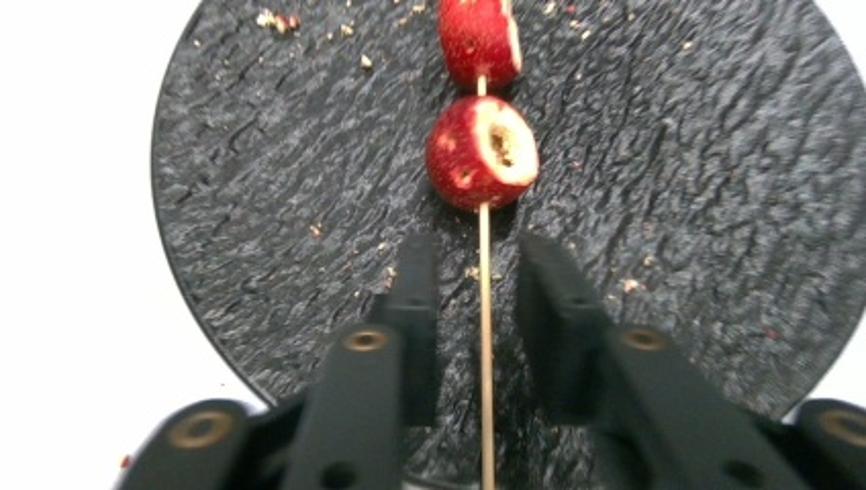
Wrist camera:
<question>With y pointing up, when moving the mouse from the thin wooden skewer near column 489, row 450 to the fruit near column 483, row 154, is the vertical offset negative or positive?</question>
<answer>positive</answer>
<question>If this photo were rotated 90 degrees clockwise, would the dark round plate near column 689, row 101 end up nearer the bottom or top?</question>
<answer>bottom</answer>
